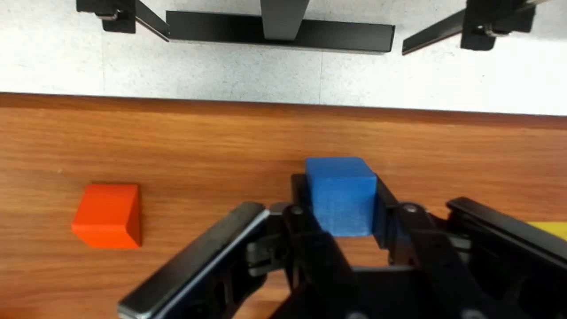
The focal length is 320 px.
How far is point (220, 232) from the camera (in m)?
0.110
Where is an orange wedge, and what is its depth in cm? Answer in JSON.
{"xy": [106, 217], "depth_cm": 17.5}
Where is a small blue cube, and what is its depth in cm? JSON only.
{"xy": [342, 201], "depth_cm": 14.5}
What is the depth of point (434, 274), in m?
0.087
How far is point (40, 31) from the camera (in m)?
0.814
